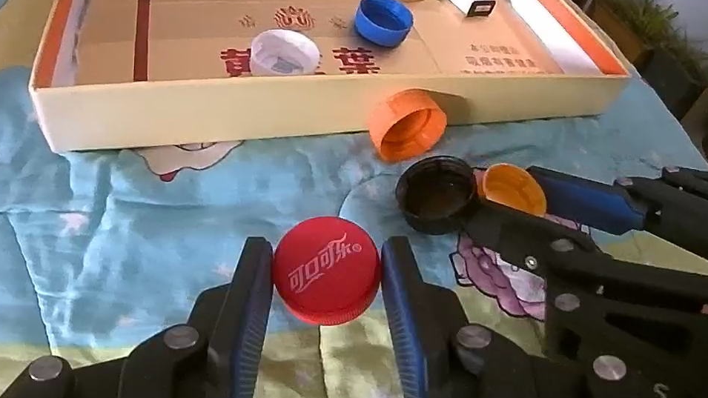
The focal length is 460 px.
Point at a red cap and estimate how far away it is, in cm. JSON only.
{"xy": [328, 271], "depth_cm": 11.4}
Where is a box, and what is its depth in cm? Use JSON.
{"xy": [261, 112], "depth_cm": 16.5}
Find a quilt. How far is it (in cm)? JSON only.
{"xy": [38, 245], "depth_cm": 12.7}
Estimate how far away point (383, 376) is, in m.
0.126
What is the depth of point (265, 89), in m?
0.156
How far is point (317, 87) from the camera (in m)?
0.163
